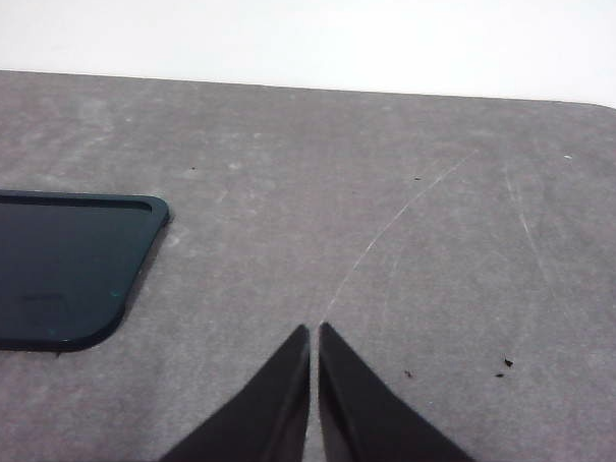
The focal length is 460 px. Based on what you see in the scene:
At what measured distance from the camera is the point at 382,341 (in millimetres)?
275

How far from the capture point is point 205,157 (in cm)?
46.9

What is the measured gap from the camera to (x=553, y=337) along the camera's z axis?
0.286 m

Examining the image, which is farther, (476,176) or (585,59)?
(585,59)

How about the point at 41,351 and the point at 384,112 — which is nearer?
the point at 41,351

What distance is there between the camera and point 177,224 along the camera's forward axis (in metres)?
0.365

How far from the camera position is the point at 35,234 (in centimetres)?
34.0

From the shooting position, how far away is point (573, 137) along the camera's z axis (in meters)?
0.579

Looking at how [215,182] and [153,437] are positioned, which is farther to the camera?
[215,182]

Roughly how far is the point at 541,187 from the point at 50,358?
44.0 cm

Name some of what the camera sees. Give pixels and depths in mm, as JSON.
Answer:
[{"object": "dark tray", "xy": [49, 271], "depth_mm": 308}]

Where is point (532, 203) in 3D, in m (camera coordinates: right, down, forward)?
(0.209, -0.026, 0.430)

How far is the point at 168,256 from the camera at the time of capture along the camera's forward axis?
330 millimetres

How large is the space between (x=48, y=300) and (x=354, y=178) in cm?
27.9

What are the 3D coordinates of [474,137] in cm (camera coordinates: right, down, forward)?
(20.3, -11.3, 55.8)

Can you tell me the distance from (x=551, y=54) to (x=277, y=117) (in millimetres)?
404

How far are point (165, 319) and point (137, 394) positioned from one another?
53 mm

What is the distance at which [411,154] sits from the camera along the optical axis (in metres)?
0.505
